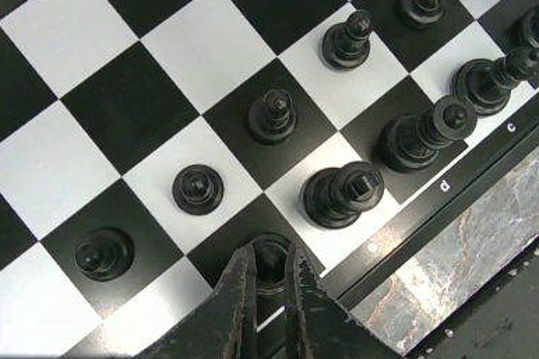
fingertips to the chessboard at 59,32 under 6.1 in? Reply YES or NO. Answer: YES.
